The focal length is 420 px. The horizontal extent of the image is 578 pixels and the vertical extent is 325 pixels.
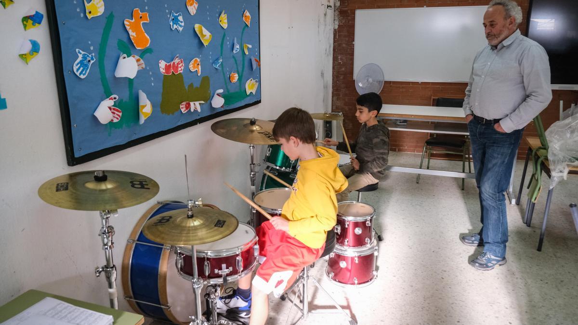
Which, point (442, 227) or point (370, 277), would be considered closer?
point (370, 277)

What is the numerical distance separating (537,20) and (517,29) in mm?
3145

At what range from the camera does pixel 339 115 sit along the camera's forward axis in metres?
3.54

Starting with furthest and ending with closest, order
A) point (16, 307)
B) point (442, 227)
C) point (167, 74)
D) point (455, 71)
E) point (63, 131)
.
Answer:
point (455, 71) → point (442, 227) → point (167, 74) → point (63, 131) → point (16, 307)

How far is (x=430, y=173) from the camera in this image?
4184 mm

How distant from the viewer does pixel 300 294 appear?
2469 mm

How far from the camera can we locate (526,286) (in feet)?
8.58

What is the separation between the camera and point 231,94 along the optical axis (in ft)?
9.37

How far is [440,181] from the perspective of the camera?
15.5 ft

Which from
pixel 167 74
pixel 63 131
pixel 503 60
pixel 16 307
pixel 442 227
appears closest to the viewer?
pixel 16 307

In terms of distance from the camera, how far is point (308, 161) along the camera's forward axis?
1844 mm

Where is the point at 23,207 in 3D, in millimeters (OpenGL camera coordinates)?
(-945, -160, -1481)

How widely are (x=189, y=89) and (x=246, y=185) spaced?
1.17 m

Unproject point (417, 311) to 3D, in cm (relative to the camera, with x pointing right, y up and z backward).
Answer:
(73, -85, -236)

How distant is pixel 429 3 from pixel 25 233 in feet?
17.7

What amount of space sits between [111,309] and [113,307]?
286 millimetres

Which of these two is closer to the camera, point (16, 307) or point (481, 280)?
point (16, 307)

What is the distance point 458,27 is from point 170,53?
14.6 ft

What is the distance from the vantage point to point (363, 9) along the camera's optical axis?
5684 mm

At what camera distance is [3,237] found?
1.42 meters

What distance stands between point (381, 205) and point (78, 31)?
308 centimetres

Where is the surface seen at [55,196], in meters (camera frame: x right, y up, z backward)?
(-0.75, -0.11, -1.33)

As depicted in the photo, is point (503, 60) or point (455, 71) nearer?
point (503, 60)
